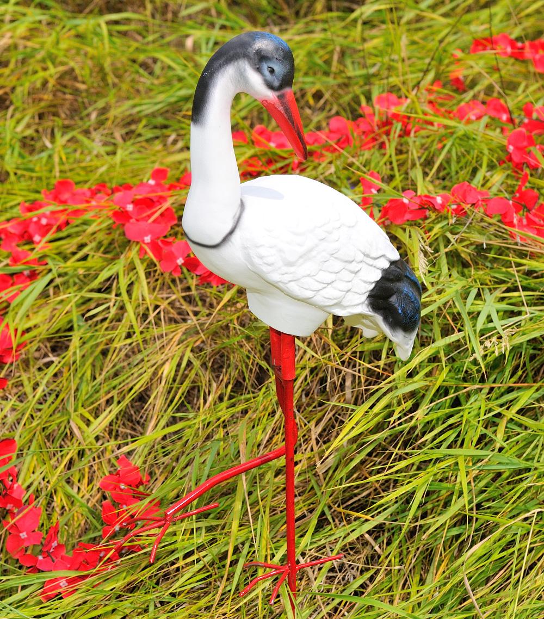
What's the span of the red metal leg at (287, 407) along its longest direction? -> Around 0.40 metres long.
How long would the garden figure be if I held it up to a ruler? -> Roughly 0.75 metres at its longest.
